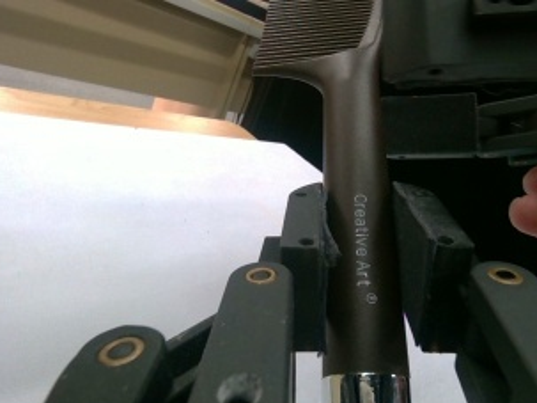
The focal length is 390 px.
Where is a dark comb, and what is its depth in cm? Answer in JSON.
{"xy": [314, 29], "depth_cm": 14.1}
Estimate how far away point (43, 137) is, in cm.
26.9
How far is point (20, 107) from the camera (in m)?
0.334
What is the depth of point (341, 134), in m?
0.107
